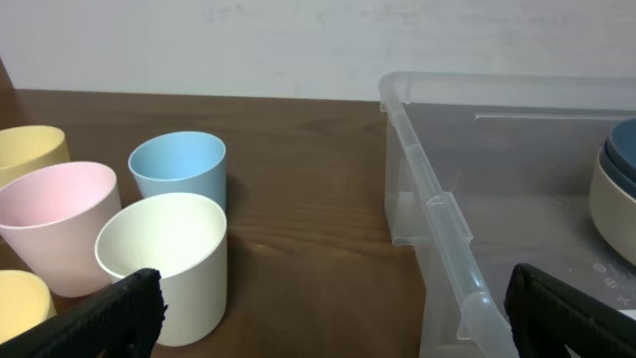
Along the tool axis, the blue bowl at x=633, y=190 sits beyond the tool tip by 0.164 metres.
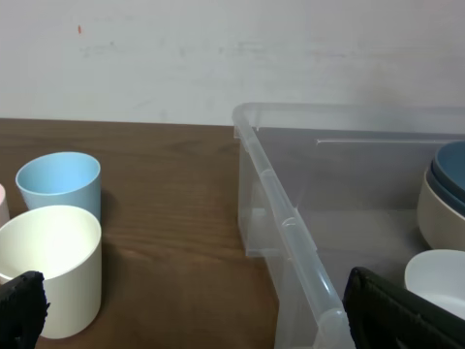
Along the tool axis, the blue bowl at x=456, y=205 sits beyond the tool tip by 0.162 metres.
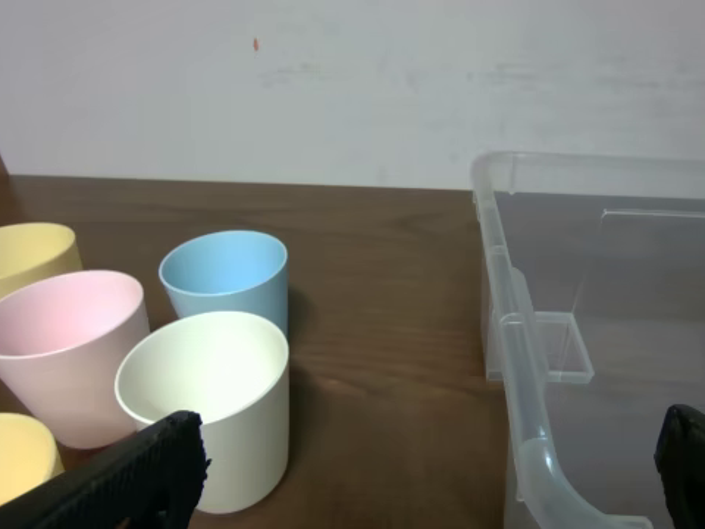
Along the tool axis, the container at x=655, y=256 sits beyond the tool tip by 0.253 metres.
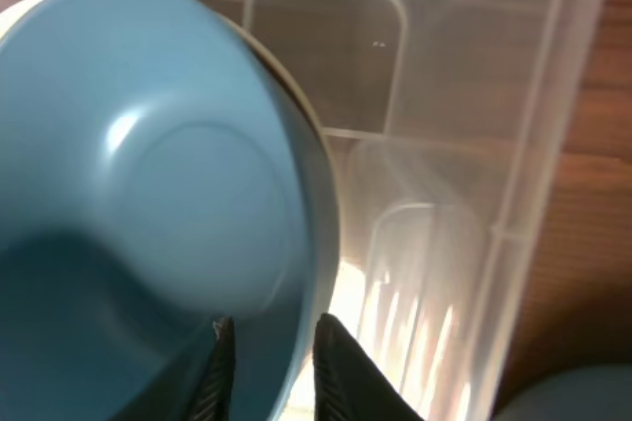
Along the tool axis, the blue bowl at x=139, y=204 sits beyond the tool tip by 0.085 metres.
